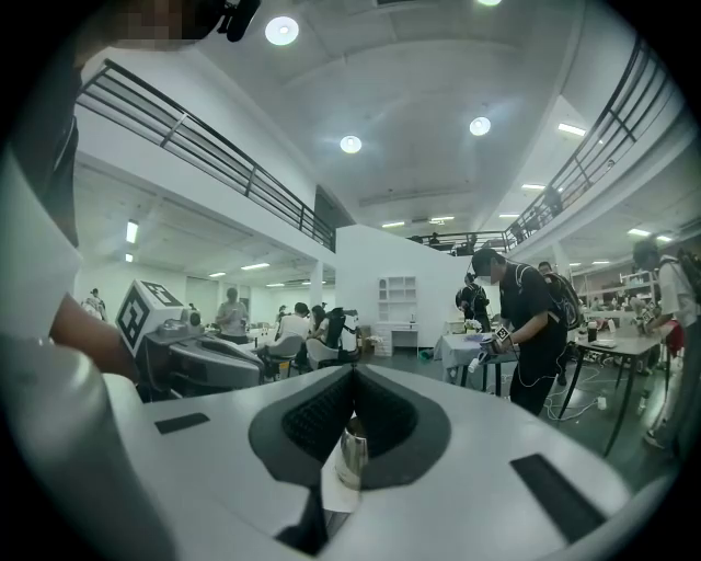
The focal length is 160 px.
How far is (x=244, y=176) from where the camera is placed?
2.60m

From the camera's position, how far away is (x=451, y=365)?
130.4 cm

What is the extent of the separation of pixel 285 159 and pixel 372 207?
436.0 cm

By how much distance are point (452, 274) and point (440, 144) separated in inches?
166.17

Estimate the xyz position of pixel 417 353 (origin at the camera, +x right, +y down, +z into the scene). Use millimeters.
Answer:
(1639, 1790, 3818)

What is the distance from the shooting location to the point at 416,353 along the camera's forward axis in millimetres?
3897

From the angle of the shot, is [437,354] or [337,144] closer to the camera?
[437,354]

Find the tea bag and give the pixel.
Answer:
[352,454]

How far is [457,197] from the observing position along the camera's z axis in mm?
6292

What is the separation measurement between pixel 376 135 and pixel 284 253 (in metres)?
4.39

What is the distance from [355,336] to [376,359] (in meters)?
0.73

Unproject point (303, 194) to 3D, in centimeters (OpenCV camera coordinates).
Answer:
(-147.3, -266.0, 457.5)

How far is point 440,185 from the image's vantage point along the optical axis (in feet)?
18.98

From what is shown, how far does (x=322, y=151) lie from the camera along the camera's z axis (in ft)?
14.14

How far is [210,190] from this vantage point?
6.747 ft

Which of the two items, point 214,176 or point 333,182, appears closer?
point 214,176

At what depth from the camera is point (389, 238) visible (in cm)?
472.5

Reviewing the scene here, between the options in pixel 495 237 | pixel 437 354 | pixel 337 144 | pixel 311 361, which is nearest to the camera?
pixel 311 361
